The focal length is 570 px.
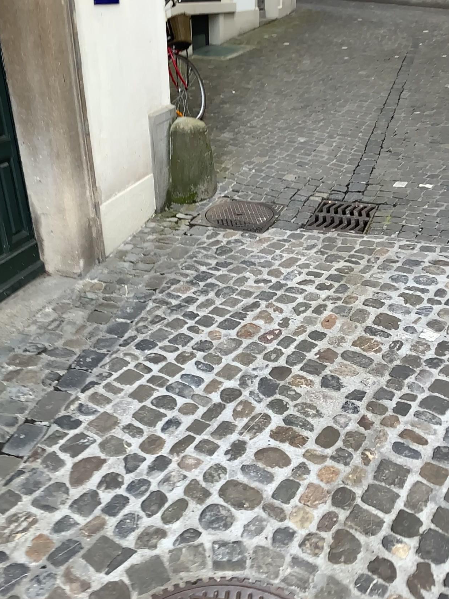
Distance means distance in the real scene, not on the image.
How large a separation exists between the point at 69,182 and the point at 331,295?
4.89 ft

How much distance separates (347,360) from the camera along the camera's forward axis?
7.83 feet

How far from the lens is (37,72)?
2717mm

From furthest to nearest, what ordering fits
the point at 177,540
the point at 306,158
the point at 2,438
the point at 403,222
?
the point at 306,158 → the point at 403,222 → the point at 2,438 → the point at 177,540

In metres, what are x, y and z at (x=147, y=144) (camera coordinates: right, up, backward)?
(-0.49, 1.00, -3.66)

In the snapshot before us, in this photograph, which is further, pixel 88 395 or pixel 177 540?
pixel 88 395

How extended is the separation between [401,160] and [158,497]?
360cm

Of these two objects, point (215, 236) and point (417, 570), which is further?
point (215, 236)

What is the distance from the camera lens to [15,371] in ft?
8.02

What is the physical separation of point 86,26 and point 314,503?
97.6 inches

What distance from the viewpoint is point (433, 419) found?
2051 mm

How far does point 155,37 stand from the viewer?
11.2 ft

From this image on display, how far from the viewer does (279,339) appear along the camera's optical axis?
2.56m

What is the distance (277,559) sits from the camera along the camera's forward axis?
1.61 meters

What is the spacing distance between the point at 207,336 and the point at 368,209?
5.89 ft

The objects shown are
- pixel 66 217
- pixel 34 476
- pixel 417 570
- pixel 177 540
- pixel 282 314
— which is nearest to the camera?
pixel 417 570

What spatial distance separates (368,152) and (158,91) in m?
2.00

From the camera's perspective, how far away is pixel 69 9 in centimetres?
267

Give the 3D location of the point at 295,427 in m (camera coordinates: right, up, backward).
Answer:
(0.26, -0.46, -2.05)

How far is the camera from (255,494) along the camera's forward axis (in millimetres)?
1806

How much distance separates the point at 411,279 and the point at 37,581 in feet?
7.27

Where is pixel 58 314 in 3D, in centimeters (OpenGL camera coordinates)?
(-82, -7, -285)

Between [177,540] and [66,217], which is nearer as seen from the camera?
[177,540]
